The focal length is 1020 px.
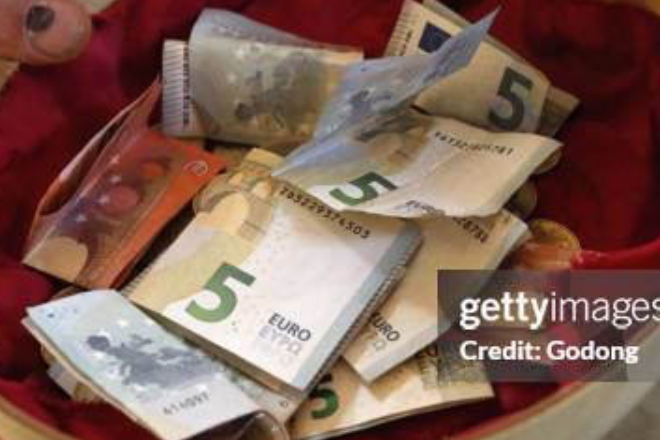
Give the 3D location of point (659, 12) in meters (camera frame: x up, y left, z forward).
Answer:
(0.10, -0.16, 0.50)

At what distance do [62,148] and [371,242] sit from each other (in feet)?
0.58

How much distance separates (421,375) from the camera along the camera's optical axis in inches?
17.6

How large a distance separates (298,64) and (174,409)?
0.21 m

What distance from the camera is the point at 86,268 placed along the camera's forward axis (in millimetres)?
497

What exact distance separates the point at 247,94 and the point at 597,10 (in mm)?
188

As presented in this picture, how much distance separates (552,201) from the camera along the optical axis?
51cm

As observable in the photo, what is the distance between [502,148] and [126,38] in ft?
0.71

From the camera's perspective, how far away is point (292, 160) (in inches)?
19.4

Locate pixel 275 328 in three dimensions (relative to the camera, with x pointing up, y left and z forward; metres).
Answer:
(-0.05, 0.02, 0.46)

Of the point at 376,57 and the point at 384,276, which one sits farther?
the point at 376,57

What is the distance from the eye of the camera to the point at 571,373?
1.35ft

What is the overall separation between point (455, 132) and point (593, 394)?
0.19m

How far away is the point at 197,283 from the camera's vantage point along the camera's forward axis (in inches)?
19.0

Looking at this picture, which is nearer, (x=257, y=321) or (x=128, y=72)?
(x=257, y=321)

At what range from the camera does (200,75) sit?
1.78ft

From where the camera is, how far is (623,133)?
1.65 feet

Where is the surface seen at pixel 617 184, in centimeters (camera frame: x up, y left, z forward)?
(2, -14, 49)

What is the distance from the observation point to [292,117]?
554 millimetres

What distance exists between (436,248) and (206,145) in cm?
15

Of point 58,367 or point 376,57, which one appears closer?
point 58,367
